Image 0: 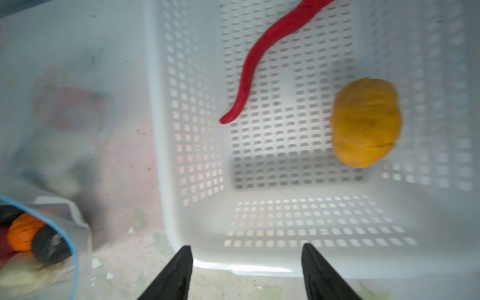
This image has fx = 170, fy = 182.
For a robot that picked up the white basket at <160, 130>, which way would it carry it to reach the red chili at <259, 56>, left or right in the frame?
right
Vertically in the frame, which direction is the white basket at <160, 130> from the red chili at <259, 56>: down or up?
down
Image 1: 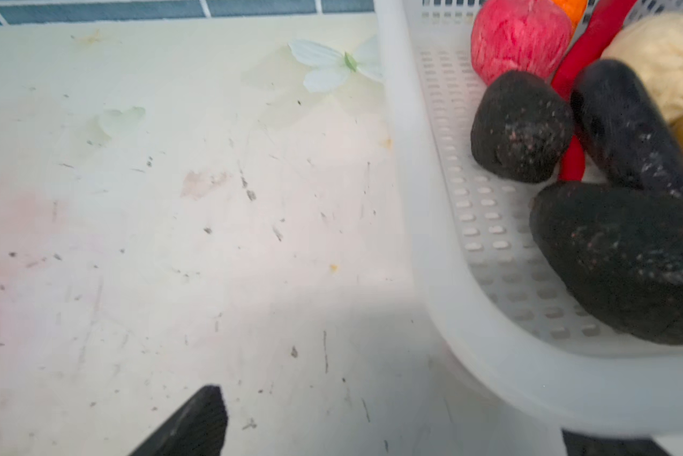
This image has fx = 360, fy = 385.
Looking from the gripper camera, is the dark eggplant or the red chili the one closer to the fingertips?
dark eggplant
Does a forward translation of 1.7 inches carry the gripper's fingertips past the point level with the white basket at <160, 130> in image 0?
nope
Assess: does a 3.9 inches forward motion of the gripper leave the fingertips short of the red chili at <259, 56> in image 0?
yep
